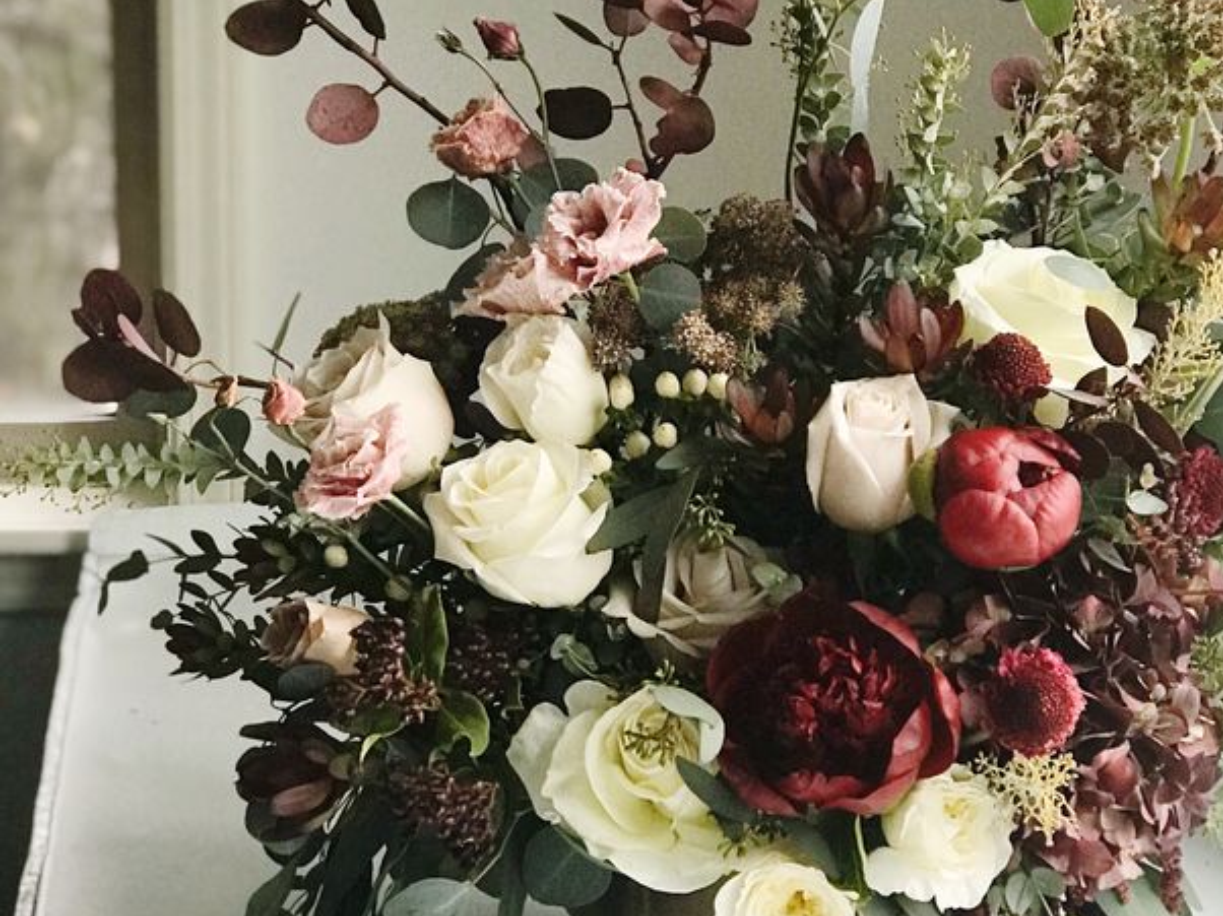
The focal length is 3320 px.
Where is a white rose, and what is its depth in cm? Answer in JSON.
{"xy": [626, 782], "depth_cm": 134.0}
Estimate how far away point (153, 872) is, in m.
1.757
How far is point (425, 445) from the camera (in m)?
1.367
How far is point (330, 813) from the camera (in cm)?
140.7
